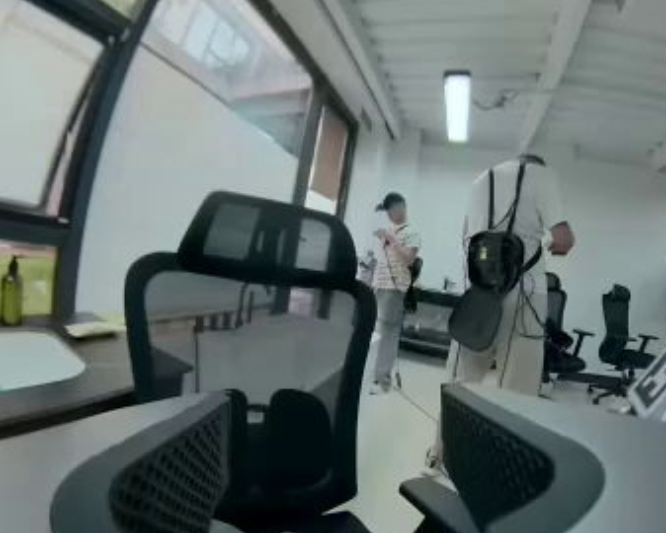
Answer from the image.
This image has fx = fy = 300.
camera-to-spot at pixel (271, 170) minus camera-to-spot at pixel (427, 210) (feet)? -5.6 ft
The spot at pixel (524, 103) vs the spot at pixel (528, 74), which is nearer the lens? the spot at pixel (528, 74)
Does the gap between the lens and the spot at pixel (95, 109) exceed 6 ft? no
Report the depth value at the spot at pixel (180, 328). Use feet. 1.7 ft
